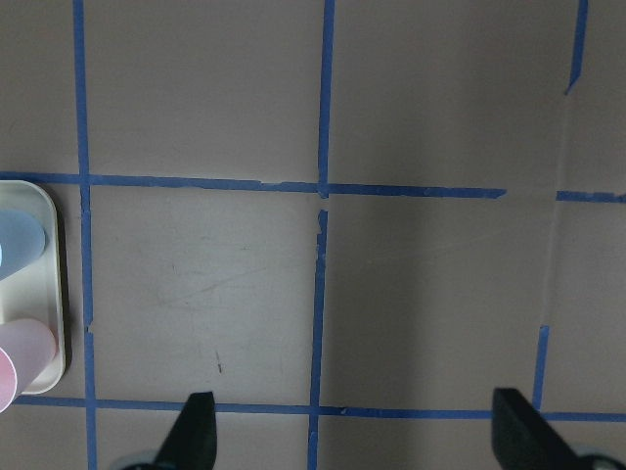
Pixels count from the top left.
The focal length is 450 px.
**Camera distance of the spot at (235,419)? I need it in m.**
0.49 meters.

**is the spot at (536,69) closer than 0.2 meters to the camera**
Nope.

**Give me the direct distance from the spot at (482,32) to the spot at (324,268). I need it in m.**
0.28 meters.

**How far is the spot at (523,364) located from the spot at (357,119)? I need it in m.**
0.31 meters.

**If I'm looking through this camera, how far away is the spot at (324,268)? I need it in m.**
0.47 meters.

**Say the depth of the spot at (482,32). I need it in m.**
0.44 meters.

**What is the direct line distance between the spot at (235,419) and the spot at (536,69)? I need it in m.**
0.48 meters.

